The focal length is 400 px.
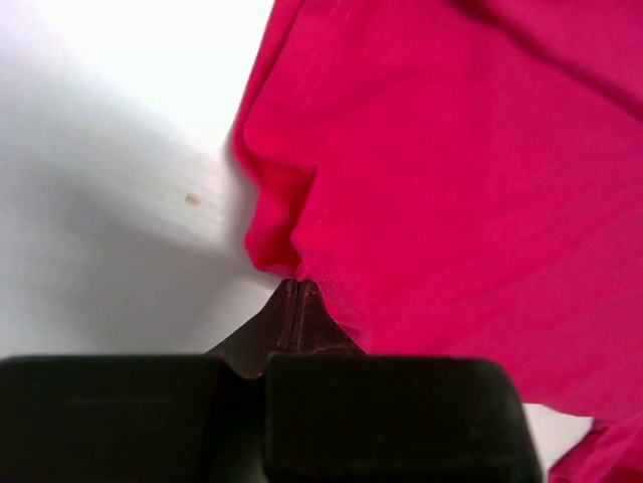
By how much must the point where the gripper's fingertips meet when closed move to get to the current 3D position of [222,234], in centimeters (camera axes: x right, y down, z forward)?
(-3.6, -2.1, 2.9)

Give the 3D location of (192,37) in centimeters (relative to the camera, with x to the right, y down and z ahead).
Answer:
(-4.6, -7.9, 14.9)

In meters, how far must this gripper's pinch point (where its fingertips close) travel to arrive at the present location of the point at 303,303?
0.033

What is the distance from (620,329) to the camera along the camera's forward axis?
0.306 metres

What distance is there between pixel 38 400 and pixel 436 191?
20.3cm

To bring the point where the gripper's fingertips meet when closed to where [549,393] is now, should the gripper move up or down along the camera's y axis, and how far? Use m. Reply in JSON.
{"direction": "down", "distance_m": 0.096}

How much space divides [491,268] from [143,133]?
20.2 cm

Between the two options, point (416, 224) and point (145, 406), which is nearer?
point (145, 406)

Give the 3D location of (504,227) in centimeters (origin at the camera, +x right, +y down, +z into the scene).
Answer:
(11.2, -1.0, 23.0)

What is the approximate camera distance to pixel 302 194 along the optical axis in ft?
0.600

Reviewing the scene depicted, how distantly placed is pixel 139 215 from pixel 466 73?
0.547 feet

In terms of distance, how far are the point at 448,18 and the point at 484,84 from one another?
0.038 m

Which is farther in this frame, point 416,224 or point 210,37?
point 416,224

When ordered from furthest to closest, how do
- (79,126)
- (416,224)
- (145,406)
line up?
(416,224) → (79,126) → (145,406)

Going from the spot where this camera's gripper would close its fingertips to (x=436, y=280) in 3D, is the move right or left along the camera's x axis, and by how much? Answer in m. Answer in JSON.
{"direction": "right", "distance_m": 0.075}

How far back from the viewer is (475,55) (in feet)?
0.622

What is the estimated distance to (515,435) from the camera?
31mm

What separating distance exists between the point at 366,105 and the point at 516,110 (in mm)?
89

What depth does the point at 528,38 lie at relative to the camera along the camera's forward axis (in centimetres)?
19.1

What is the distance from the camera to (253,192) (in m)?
0.177

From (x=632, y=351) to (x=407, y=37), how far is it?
0.319 metres

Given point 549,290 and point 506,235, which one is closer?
point 506,235

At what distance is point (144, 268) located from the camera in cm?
17.2

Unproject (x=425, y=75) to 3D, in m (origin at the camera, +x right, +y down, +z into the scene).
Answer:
(0.053, -0.080, 0.186)

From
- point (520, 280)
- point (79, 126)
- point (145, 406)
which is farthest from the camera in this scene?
point (520, 280)

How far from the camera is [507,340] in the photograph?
26.5 centimetres

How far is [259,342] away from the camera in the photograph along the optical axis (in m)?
0.087
